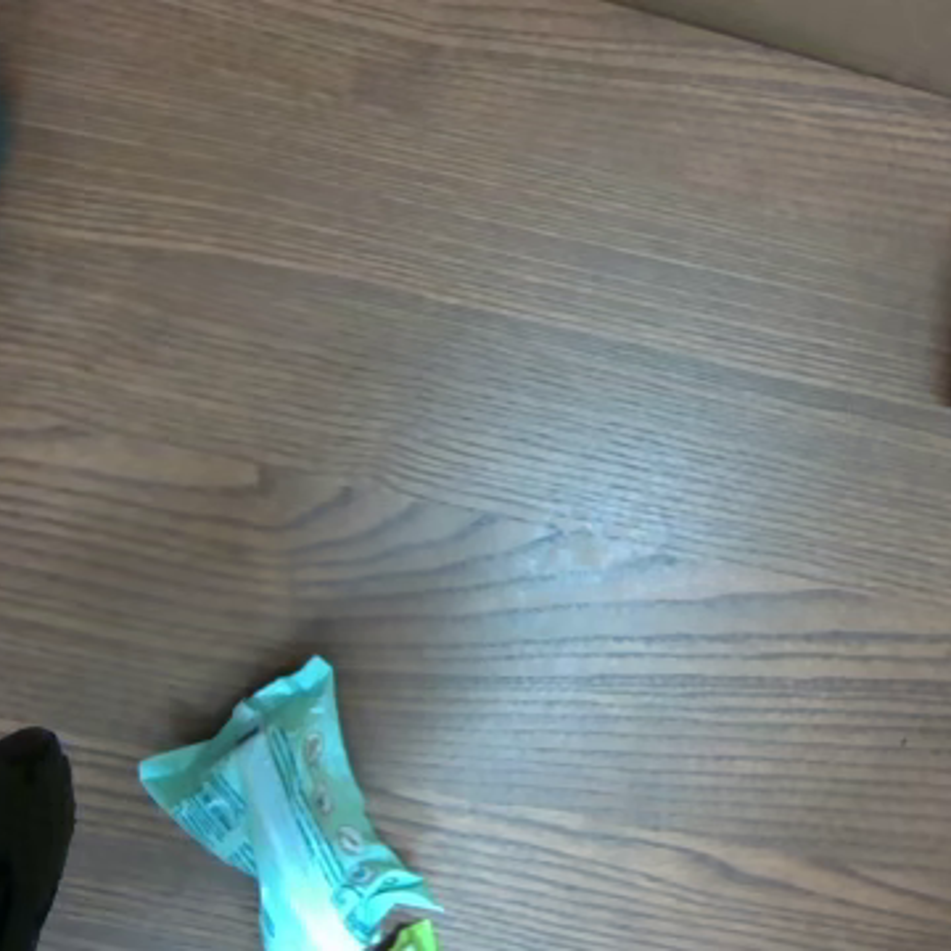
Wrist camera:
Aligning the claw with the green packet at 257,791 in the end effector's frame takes 3.6 inches left and 6.6 inches down.
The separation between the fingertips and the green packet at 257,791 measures 9.8 inches.
